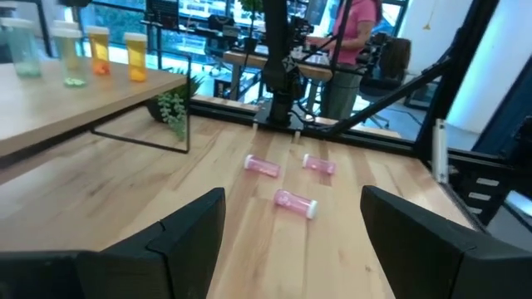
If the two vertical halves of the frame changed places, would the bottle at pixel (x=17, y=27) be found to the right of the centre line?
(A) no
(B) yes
(B)

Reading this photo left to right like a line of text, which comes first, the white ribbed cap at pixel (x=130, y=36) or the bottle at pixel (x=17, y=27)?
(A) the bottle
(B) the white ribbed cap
(A)

